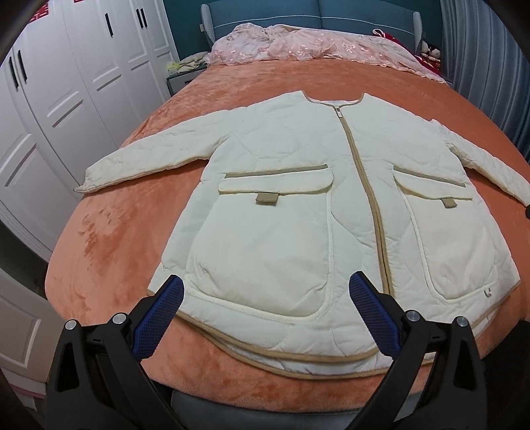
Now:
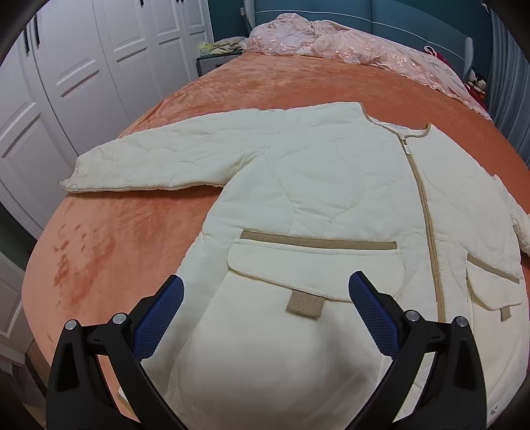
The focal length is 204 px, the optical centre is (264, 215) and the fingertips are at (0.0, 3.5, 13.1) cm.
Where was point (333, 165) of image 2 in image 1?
[280, 132]
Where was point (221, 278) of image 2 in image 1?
[216, 198]
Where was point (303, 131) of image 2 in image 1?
[259, 117]
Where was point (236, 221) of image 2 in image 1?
[221, 170]
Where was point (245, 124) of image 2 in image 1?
[218, 120]
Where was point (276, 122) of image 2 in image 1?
[240, 115]
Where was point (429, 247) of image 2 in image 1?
[356, 165]
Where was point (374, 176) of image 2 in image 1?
[310, 133]
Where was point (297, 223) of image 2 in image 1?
[259, 165]
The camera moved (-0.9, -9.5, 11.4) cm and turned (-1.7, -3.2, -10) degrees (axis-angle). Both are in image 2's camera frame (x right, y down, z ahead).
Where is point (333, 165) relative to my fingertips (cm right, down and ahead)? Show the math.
Same point in image 1: (280, 132)
Lens distortion: too large to triangulate
Depth: about 24.2 cm
Right of the camera: about 8.8 cm
Down from the camera: about -6.3 cm
From the fingertips = (right, down, depth) - fingertips = (8.8, -6.3, 24.2) - (0.0, 3.5, 13.1) = (8.8, -9.8, 11.1) cm
Between the fingers? no
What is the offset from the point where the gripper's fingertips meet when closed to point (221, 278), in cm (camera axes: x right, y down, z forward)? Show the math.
Same point in image 1: (216, 198)
Lens distortion: small
Without the rotation = (216, 198) rotated by (1.7, 3.2, 10) degrees = (232, 185)
Parallax in y = 185 - 278 = -93 px
Pixels from centre = 185 - 215 = -30 px
Depth = (focal length * move down - pixels from centre * move ahead) / parallax = (204 * (-9.5) - (-30) * 11.4) / (-93) = (-1938 - (-342)) / (-93) = -1596 / (-93) = 17.2 cm
Right of the camera: about -3.8 cm
Down from the camera: about 5.6 cm
From the fingertips = (right, down, depth) - fingertips = (-3.8, 5.6, 17.2) - (0.0, 3.5, 13.1) = (-3.8, 2.1, 4.1) cm
Between the fingers? no
